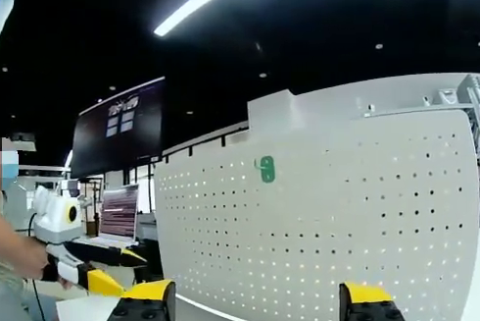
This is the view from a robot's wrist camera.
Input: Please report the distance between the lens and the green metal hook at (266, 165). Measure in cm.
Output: 35.0 cm.
